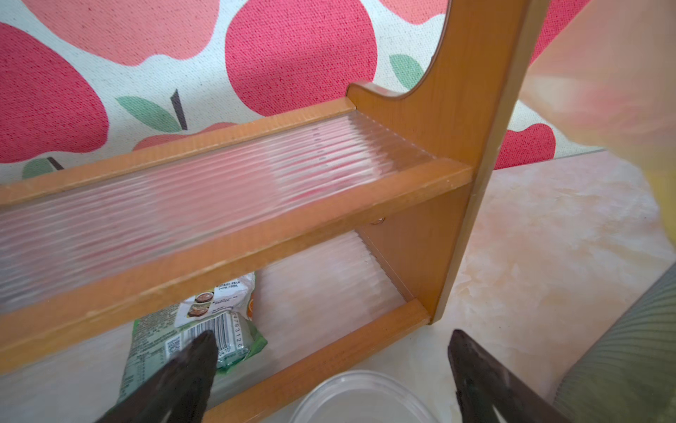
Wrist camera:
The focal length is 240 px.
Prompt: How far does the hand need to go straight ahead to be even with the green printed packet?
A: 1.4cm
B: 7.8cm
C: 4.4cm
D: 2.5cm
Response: B

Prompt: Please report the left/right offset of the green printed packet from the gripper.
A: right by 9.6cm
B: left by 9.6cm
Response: B

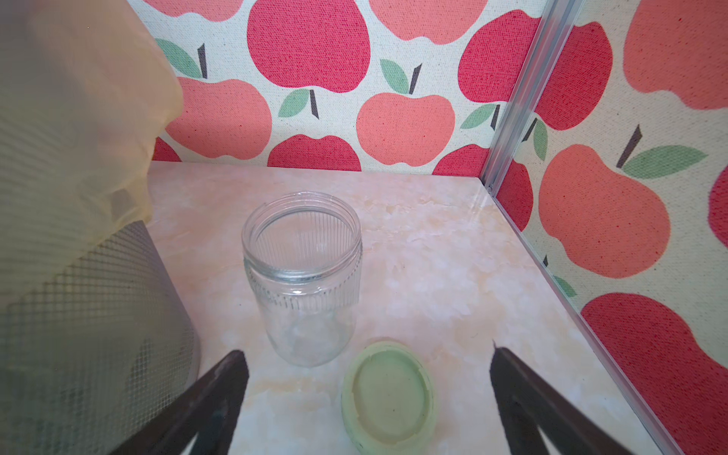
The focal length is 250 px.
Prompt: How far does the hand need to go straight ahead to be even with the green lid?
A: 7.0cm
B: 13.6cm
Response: A

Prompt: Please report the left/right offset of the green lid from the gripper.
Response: Right by 1.8cm

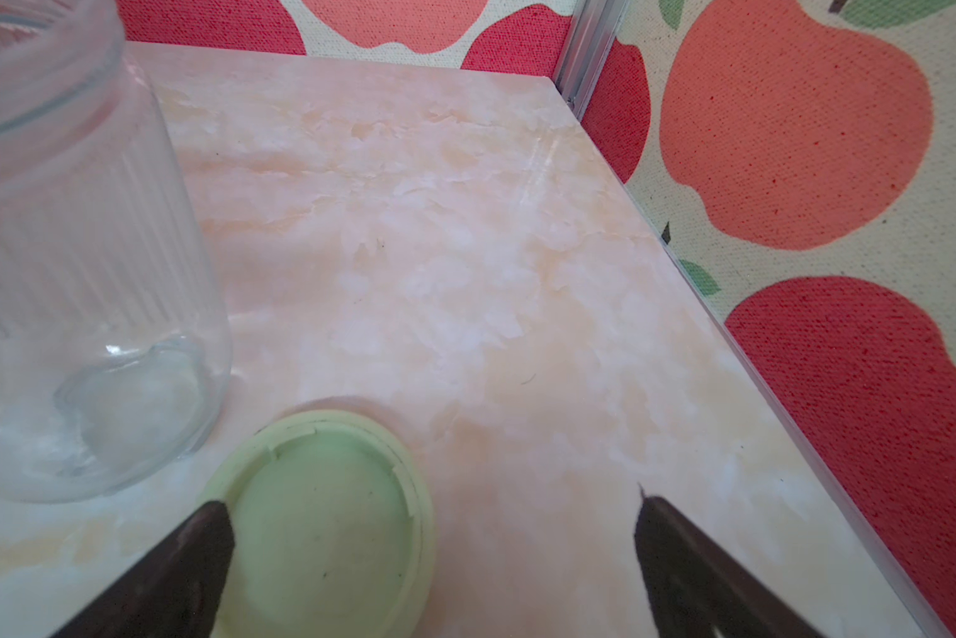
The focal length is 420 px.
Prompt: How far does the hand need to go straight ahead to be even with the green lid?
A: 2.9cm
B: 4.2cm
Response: B

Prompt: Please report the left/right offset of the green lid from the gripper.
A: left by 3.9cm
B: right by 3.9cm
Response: A

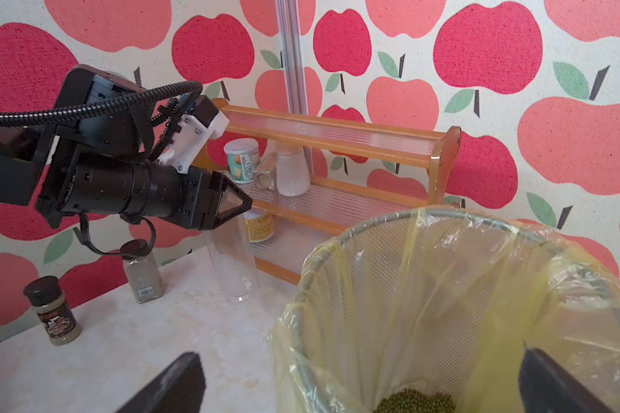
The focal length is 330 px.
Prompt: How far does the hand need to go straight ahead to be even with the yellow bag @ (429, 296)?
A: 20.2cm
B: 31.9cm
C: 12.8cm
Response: A

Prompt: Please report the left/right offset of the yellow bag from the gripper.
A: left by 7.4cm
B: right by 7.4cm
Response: B

